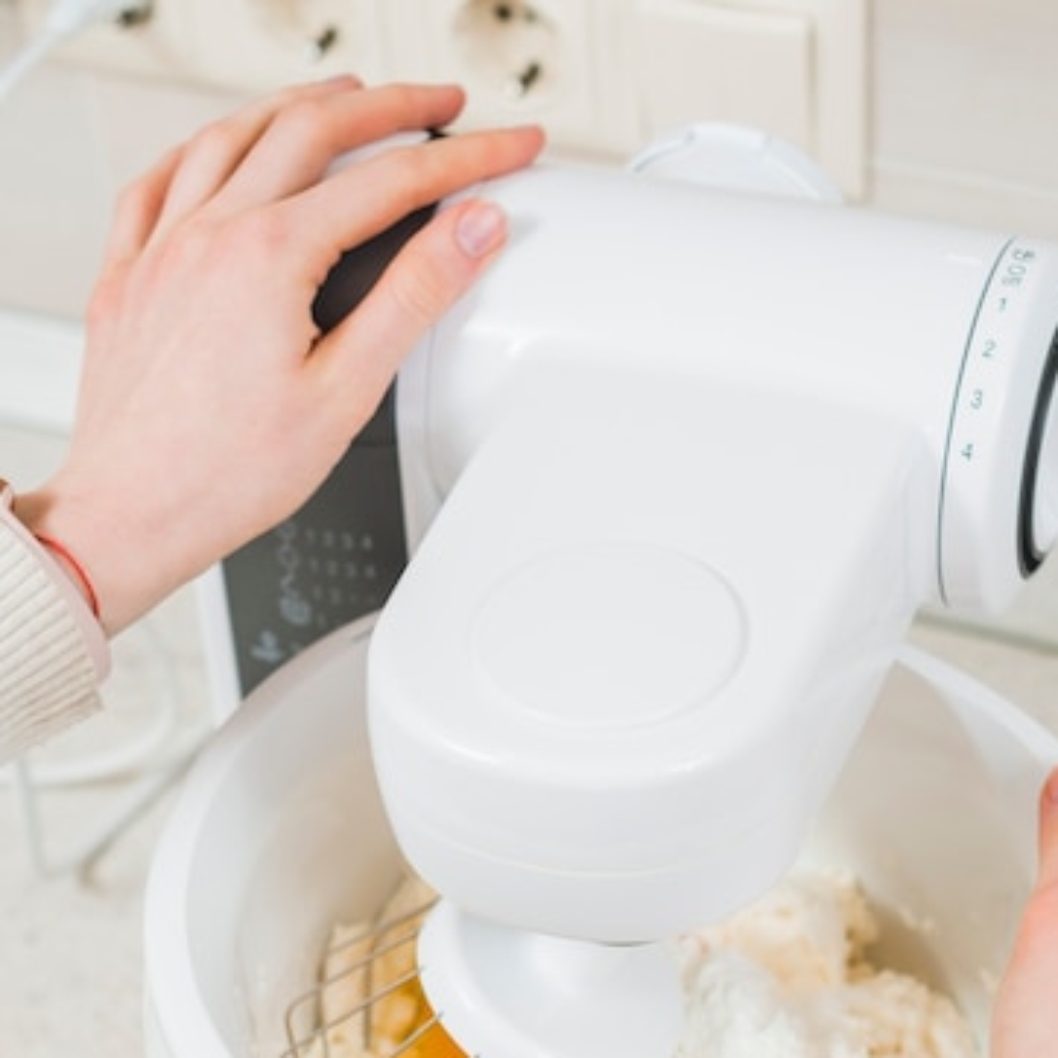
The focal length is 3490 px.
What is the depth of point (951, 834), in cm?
102.5
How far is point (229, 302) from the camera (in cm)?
90.1
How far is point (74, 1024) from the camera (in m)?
1.154
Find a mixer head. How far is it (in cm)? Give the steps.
Position in the image: (685, 565)
Endpoints: (457, 1039), (869, 214)
Span in the image = √((869 - 457)² + (1039 - 214)²) = 922 px
Real span ≈ 22.8 cm
Depth = focal length · real span / span in the image = 3490 · 22.8 / 922 = 86.3 cm
